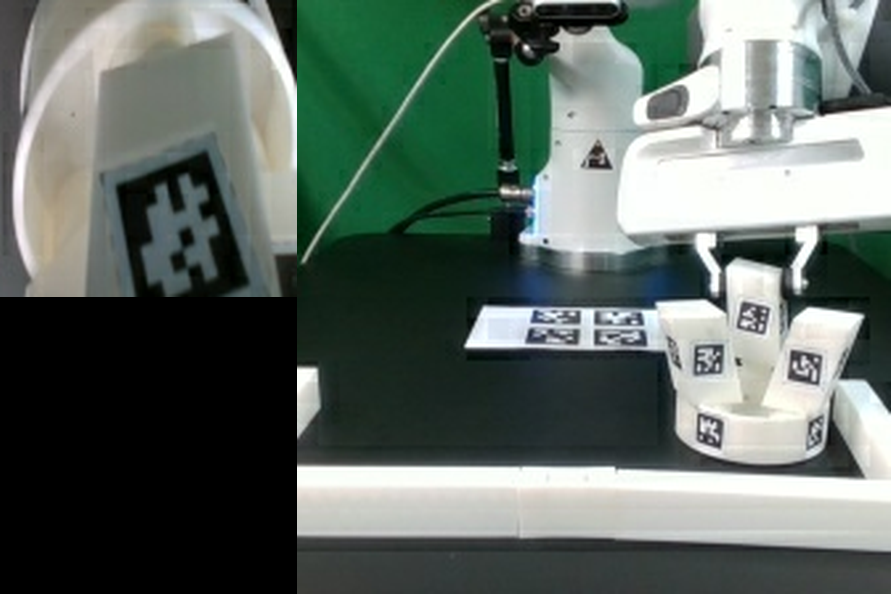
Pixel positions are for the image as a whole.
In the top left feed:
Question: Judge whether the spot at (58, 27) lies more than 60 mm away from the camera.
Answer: yes

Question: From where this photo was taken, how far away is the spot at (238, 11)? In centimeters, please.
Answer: approx. 10.1 cm

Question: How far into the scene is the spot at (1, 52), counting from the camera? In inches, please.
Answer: approx. 5.7 in

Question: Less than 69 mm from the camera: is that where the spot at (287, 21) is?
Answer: no

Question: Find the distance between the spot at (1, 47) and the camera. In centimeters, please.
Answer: approx. 14.5 cm

